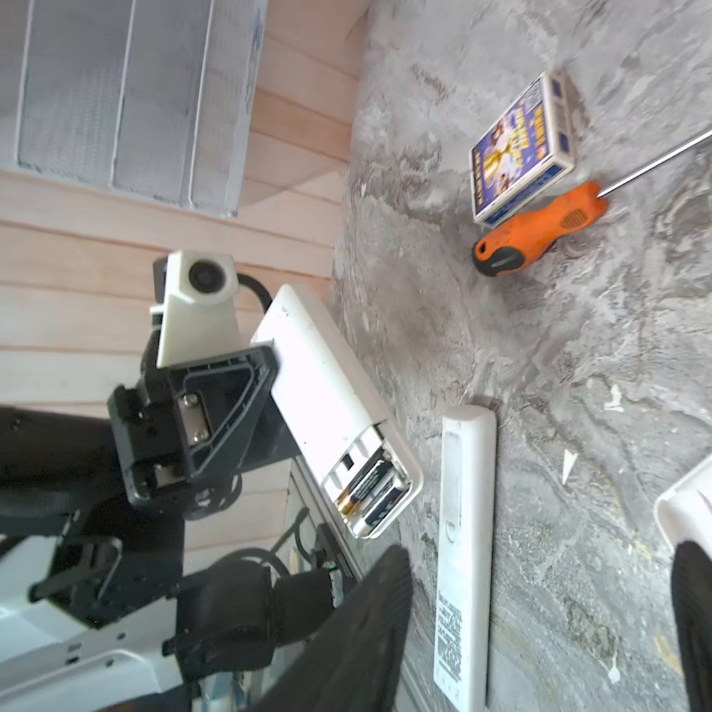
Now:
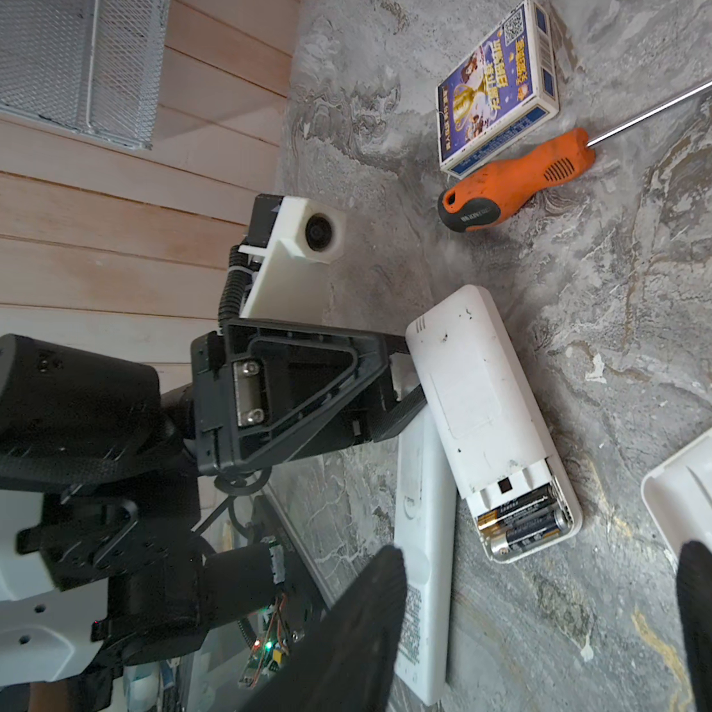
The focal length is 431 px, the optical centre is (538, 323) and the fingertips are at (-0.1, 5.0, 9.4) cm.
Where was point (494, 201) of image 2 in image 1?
[519, 249]
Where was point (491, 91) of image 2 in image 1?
[516, 153]
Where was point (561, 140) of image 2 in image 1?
[575, 193]
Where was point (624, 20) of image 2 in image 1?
[628, 84]
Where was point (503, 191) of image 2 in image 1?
[526, 240]
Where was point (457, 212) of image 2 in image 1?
[487, 260]
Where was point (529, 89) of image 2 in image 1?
[546, 149]
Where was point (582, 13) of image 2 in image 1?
[593, 80]
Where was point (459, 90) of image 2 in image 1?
[488, 152]
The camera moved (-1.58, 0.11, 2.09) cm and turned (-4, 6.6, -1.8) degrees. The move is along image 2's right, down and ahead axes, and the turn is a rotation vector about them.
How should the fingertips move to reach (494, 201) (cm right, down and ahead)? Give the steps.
Same point in image 1: (519, 249)
Lens distortion: small
With the camera's turn undone = (519, 249) rotated by (4, -6.6, 1.8) degrees = (471, 215)
Shift in x = 471 − 494 = -23 px
Pixels from centre = 471 − 538 = -67 px
Depth = (focal length × move right − pixels from centre × move ahead) ÷ shift = (431 × (-1.58) − (-67) × 2.09) ÷ (-23) = (-680.98 − (-140.03)) ÷ (-23) = -540.95 ÷ (-23) = 23.5 cm
Right of the camera ≈ -2.4 cm
Down from the camera ≈ -6.3 cm
From the fingertips = (right, down, depth) − fingertips = (-2.4, -6.3, 23.5) − (-0.1, 5.0, 9.4) = (-2.3, -11.3, 14.1) cm
Would closing now pinch that exact spot? no
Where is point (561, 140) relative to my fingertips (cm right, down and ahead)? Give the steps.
Same point in image 1: (575, 193)
Lens distortion: small
With the camera's turn undone = (575, 193) rotated by (4, -6.6, 1.8) degrees = (530, 160)
Shift in x = 530 − 561 = -31 px
Pixels from centre = 530 − 538 = -8 px
Depth = (focal length × move right − pixels from centre × move ahead) ÷ shift = (431 × (-1.58) − (-8) × 2.09) ÷ (-31) = (-680.98 − (-16.72)) ÷ (-31) = -664.26 ÷ (-31) = 21.4 cm
Right of the camera ≈ 1.2 cm
Down from the camera ≈ -8.5 cm
From the fingertips = (right, down, depth) − fingertips = (1.2, -8.5, 21.4) − (-0.1, 5.0, 9.4) = (1.3, -13.5, 12.0) cm
Would closing now pinch that exact spot? no
